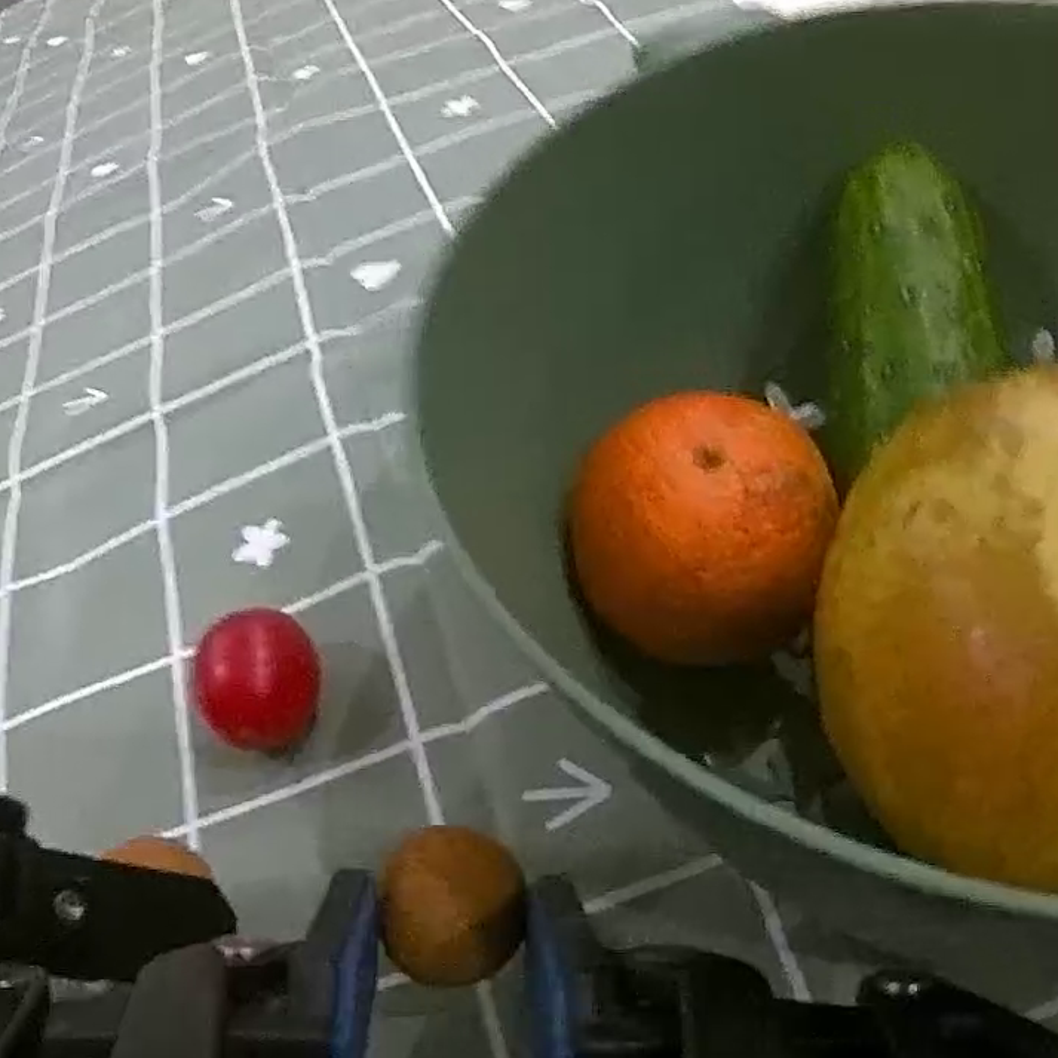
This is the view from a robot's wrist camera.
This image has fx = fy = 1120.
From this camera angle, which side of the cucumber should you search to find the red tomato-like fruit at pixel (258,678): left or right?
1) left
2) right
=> 1
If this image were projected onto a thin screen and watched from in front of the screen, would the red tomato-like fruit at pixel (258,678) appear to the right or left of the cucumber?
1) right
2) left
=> 2
